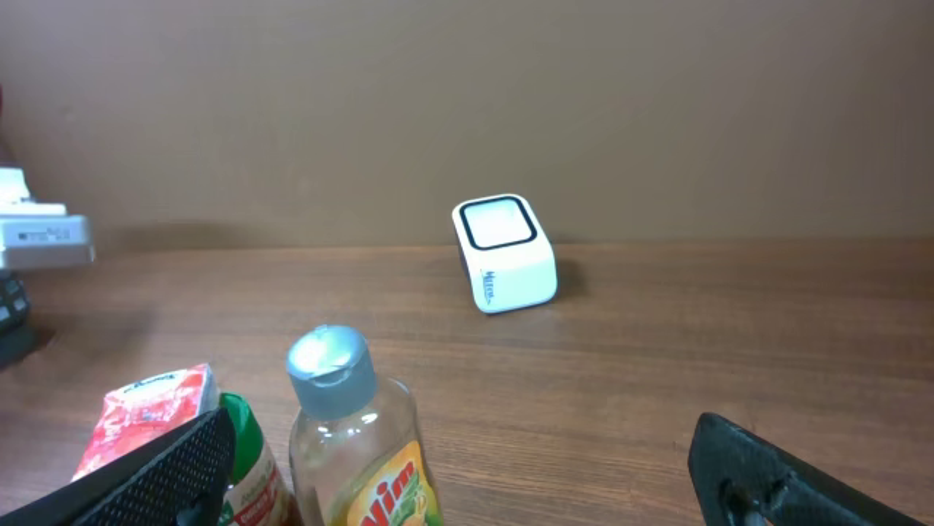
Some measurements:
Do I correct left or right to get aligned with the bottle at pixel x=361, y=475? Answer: left
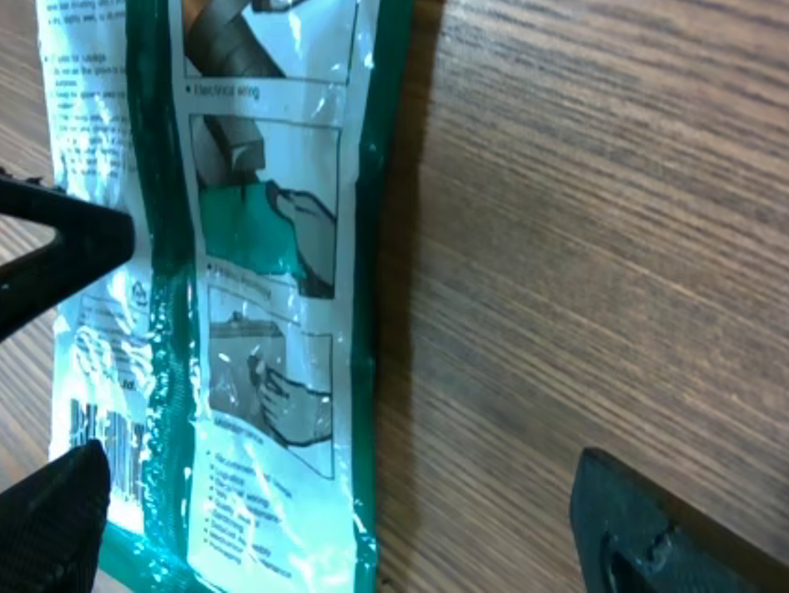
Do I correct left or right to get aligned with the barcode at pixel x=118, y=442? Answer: left
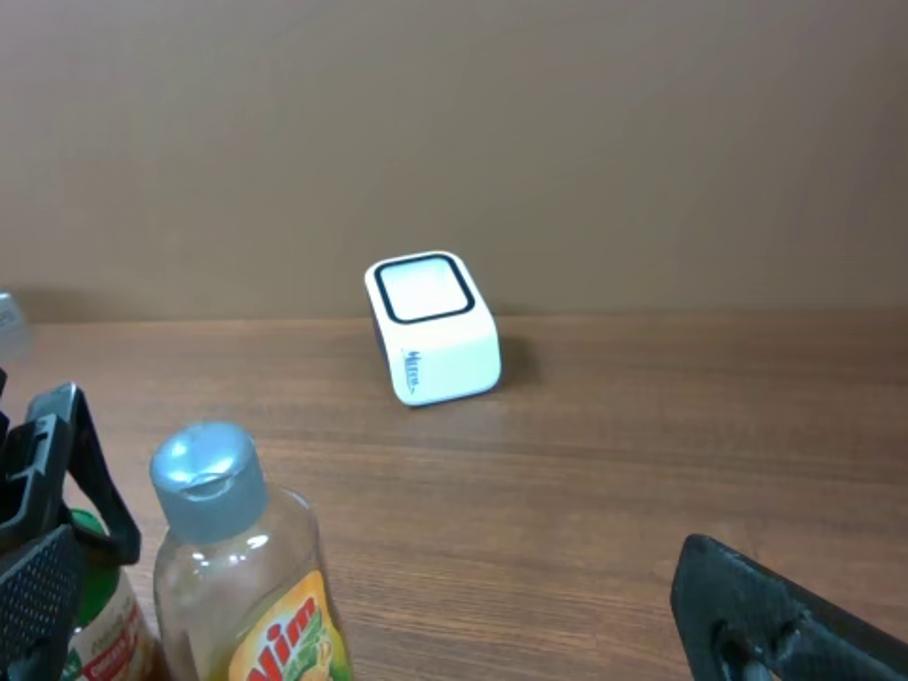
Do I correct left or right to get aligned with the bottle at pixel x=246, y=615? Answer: left
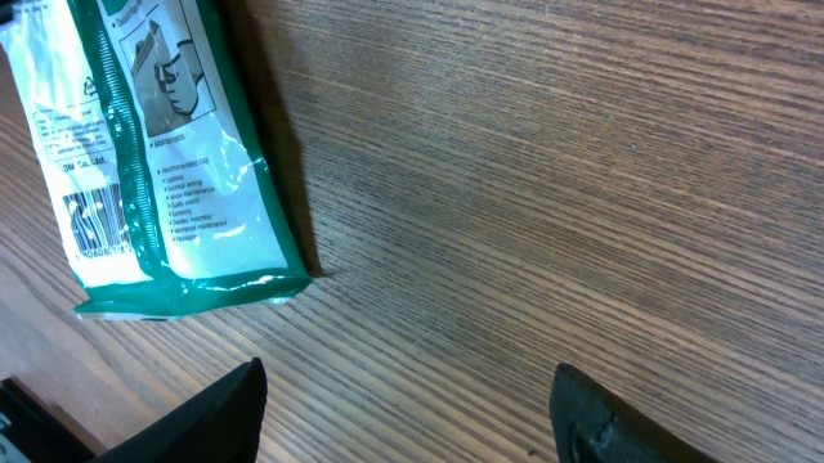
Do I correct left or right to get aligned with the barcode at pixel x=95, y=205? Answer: left
